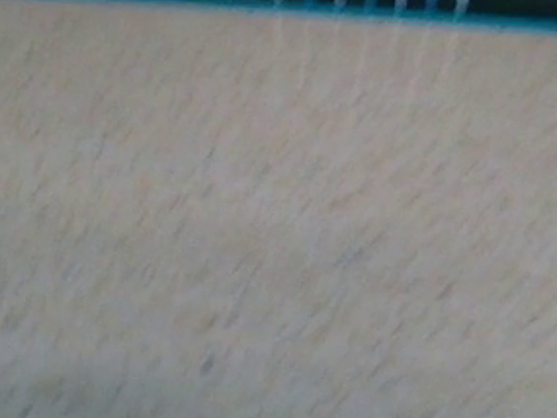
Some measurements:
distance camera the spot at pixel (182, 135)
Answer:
around 353 millimetres
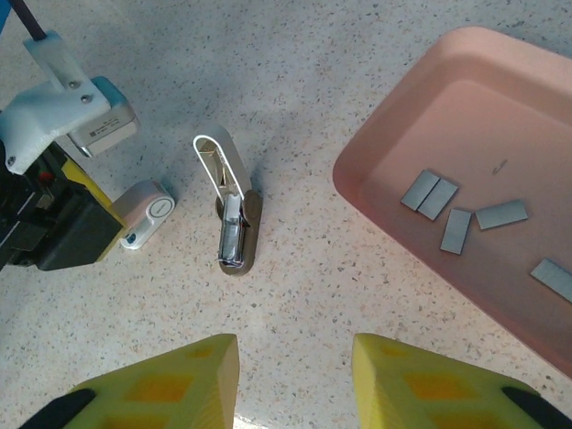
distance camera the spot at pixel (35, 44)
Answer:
around 216 millimetres
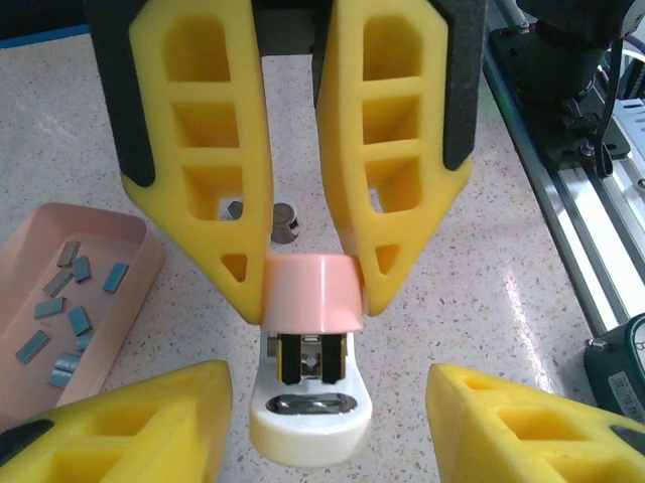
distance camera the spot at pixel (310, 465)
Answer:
around 75 millimetres
